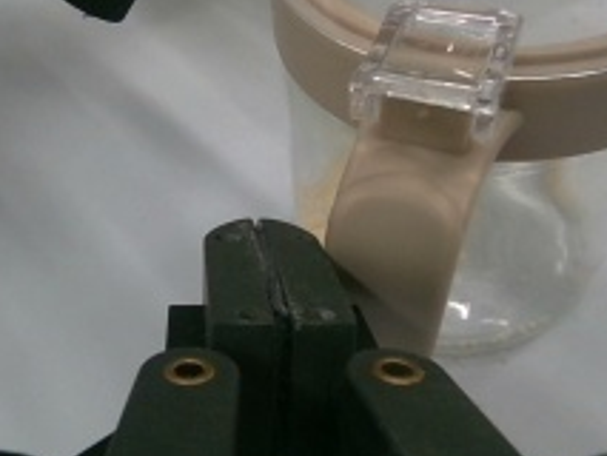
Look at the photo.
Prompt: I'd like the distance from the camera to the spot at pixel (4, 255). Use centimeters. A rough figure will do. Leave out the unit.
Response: 19

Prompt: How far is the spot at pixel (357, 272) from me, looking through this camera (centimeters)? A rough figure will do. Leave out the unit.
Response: 9

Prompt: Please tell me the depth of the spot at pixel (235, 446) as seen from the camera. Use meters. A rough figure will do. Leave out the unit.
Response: 0.06

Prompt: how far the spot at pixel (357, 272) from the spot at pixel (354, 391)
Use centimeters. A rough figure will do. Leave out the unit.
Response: 3

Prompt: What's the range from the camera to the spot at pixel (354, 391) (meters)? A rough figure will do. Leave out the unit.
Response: 0.07

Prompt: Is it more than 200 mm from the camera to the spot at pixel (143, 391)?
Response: no

